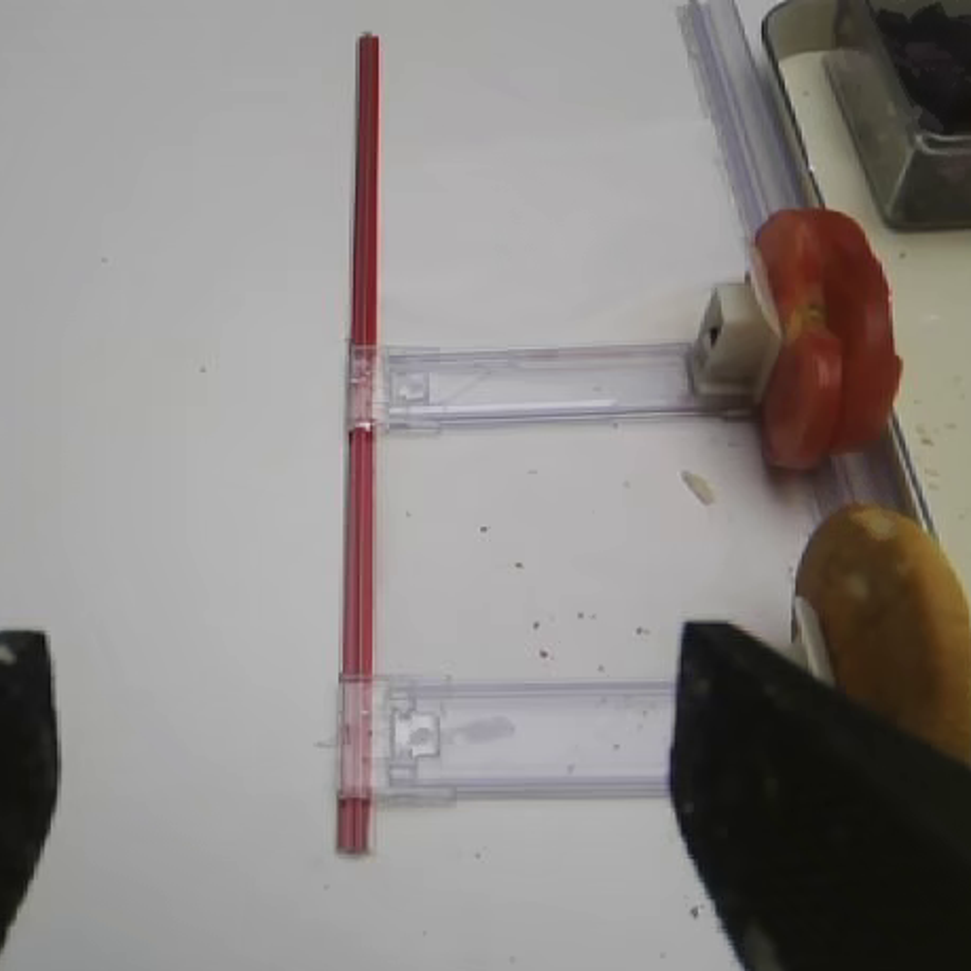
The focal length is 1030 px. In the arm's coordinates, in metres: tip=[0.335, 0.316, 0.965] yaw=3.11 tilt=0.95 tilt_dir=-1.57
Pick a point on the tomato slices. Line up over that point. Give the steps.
Tomato slices: at (821, 335)
Going straight down, the gripper lands at: (390, 963)
Gap right in the image ~ 0.146 m
Gap up in the image ~ 0.176 m
Image right, in the arm's axes = (cos(yaw), sin(yaw)) = (cos(3.11), sin(3.11)) = (-1.000, 0.032)
Image up, in the arm's axes = (-sin(yaw), cos(yaw)) = (-0.032, -1.000)
Move = gap right * image right + gap up * image up = 0.146 * (-1.000, 0.032) + 0.176 * (-0.032, -1.000) = (-0.152, -0.171) m
Goal = tip + move = (0.335, 0.316) + (-0.152, -0.171) = (0.183, 0.145) m
Distance to move = sqrt((-0.152)**2 + (-0.171)**2) = 0.229 m
Lined up before the move (within 0.02 m)? 0.229 >= 0.02, so no
